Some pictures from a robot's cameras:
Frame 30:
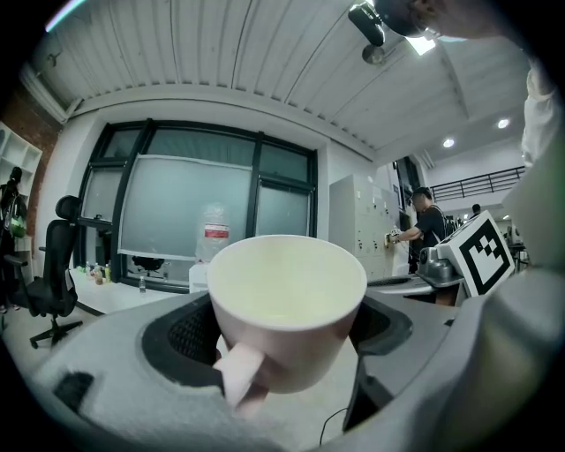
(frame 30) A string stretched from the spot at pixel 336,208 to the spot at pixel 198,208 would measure 1.6 m.
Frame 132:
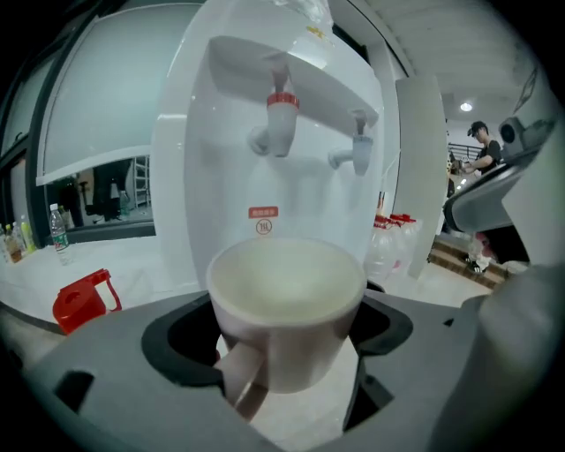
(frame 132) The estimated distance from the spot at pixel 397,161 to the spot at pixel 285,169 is 1.3 m.
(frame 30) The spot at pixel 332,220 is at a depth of 1.5 m.
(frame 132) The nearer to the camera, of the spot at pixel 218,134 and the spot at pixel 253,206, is the spot at pixel 218,134.
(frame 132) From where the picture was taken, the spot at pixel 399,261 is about 0.6 m away.
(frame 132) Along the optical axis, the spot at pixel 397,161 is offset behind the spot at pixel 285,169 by 0.7 m.
